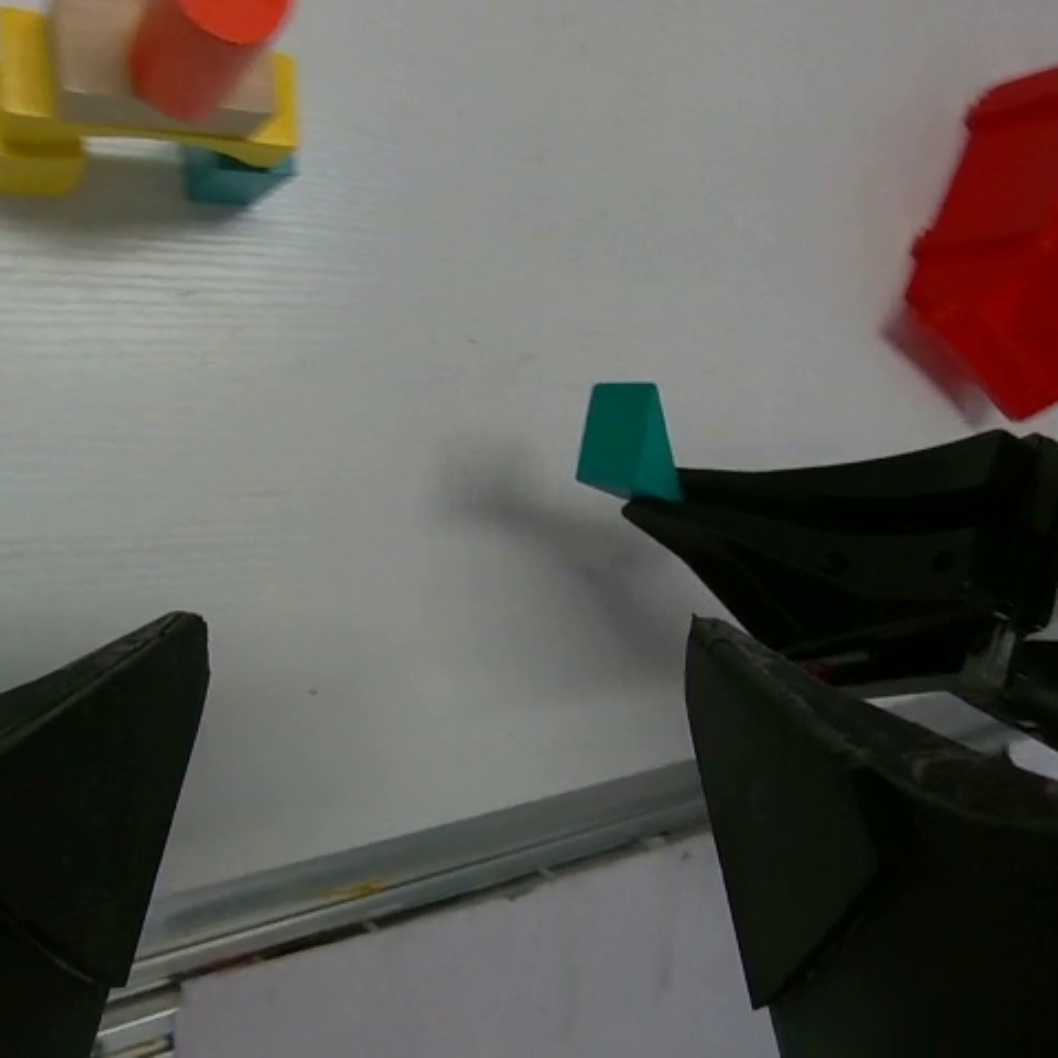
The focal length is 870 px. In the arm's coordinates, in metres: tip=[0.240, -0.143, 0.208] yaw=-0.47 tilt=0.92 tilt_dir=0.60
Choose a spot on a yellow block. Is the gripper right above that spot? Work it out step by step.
Yellow block: pixel (31, 120)
Going straight down, the gripper lands at: (175, 531)
Offset right in the picture: about -0.048 m
Offset up in the picture: about 0.112 m
Picture right, in the arm's axes = (cos(yaw), sin(yaw)) = (cos(-0.47), sin(-0.47)) = (0.892, -0.453)
Picture up, in the arm's axes = (-sin(yaw), cos(yaw)) = (0.453, 0.892)
Move = offset right * picture right + offset up * picture up = -0.048 * (0.892, -0.453) + 0.112 * (0.453, 0.892) = (0.008, 0.122) m
Target = tip + move = (0.240, -0.143) + (0.008, 0.122) = (0.248, -0.021) m
Length of the move = sqrt(0.008^2 + 0.122^2) = 0.122 m
Lined up (within 0.02 m)? 0.122 >= 0.02, so no
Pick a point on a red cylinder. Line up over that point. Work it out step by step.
Red cylinder: pixel (192, 45)
Going straight down, the gripper lands at: (175, 531)
Offset right in the picture: about -0.026 m
Offset up in the picture: about 0.110 m
Picture right, in the arm's axes = (cos(yaw), sin(yaw)) = (cos(-0.47), sin(-0.47)) = (0.892, -0.453)
Picture up, in the arm's axes = (-sin(yaw), cos(yaw)) = (0.453, 0.892)
Move = offset right * picture right + offset up * picture up = -0.026 * (0.892, -0.453) + 0.110 * (0.453, 0.892) = (0.027, 0.110) m
Target = tip + move = (0.240, -0.143) + (0.027, 0.110) = (0.267, -0.033) m
Length of the move = sqrt(0.027^2 + 0.110^2) = 0.113 m
Lined up already (within 0.02 m)? 0.113 >= 0.02, so no
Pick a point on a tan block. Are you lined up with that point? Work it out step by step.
Tan block: pixel (84, 76)
Going straight down, the gripper lands at: (175, 531)
Offset right in the picture: about -0.040 m
Offset up in the picture: about 0.116 m
Picture right, in the arm's axes = (cos(yaw), sin(yaw)) = (cos(-0.47), sin(-0.47)) = (0.892, -0.453)
Picture up, in the arm's axes = (-sin(yaw), cos(yaw)) = (0.453, 0.892)
Move = offset right * picture right + offset up * picture up = -0.040 * (0.892, -0.453) + 0.116 * (0.453, 0.892) = (0.017, 0.122) m
Target = tip + move = (0.240, -0.143) + (0.017, 0.122) = (0.257, -0.021) m
Length of the move = sqrt(0.017^2 + 0.122^2) = 0.123 m
Lined up (within 0.02 m)? 0.123 >= 0.02, so no
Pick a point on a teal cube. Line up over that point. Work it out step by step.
Teal cube: pixel (624, 461)
Going straight down, the gripper lands at: (175, 531)
Offset right in the picture: about 0.128 m
Offset up in the picture: about 0.026 m
Picture right, in the arm's axes = (cos(yaw), sin(yaw)) = (cos(-0.47), sin(-0.47)) = (0.892, -0.453)
Picture up, in the arm's axes = (-sin(yaw), cos(yaw)) = (0.453, 0.892)
Move = offset right * picture right + offset up * picture up = 0.128 * (0.892, -0.453) + 0.026 * (0.453, 0.892) = (0.126, -0.035) m
Target = tip + move = (0.240, -0.143) + (0.126, -0.035) = (0.366, -0.178) m
Length of the move = sqrt(0.126^2 + (-0.035)^2) = 0.131 m
Lined up already (within 0.02 m)? 0.131 >= 0.02, so no
